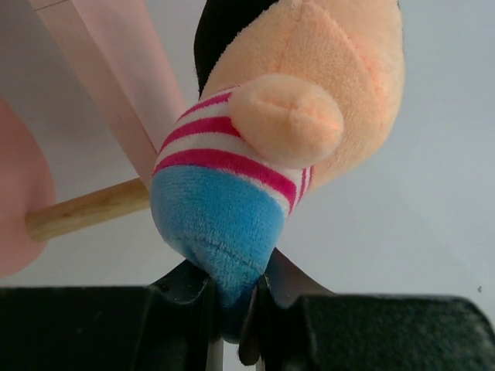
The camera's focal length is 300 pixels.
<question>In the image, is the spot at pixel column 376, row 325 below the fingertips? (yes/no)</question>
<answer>yes</answer>
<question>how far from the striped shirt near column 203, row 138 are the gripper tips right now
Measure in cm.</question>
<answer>6.7cm</answer>
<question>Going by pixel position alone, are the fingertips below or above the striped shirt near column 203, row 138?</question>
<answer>below</answer>
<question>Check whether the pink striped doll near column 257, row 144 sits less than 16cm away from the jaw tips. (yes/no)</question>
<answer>yes</answer>
